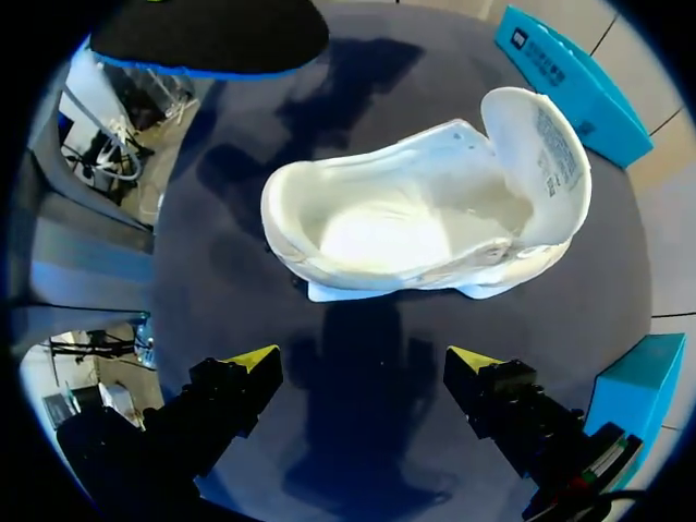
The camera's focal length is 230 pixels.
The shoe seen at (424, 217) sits 7.5 inches from the camera.
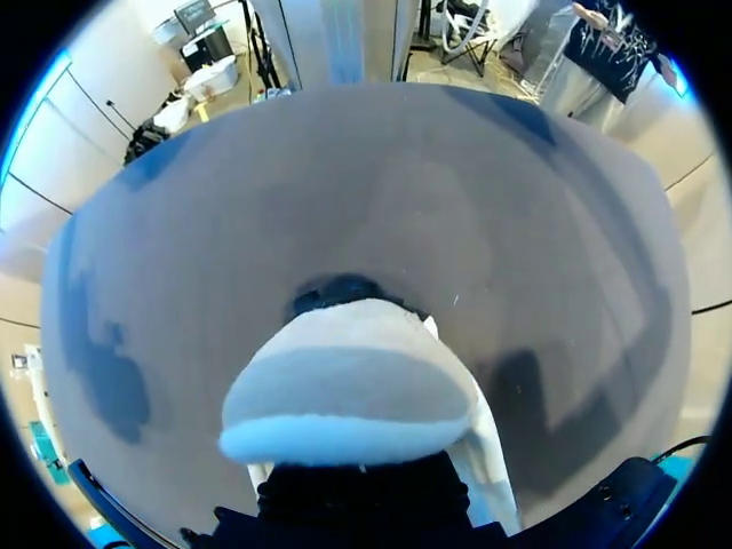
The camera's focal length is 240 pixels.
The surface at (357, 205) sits 6.3 inches from the camera.
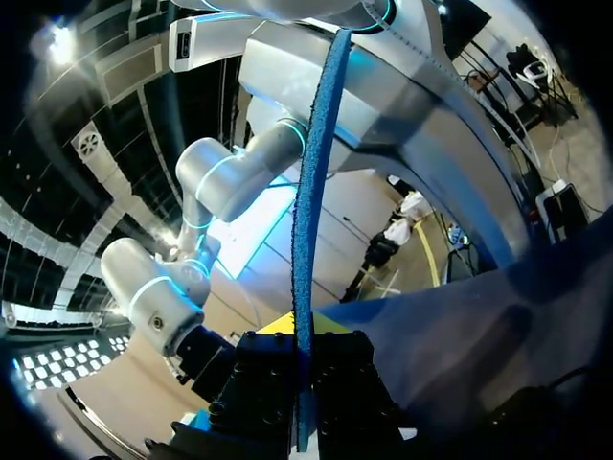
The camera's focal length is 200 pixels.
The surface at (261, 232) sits 67.2 inches from the camera.
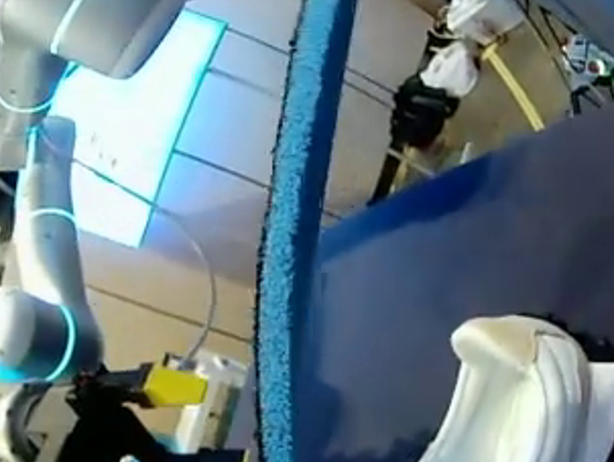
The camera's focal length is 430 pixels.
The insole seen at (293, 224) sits 2.7 inches from the camera.
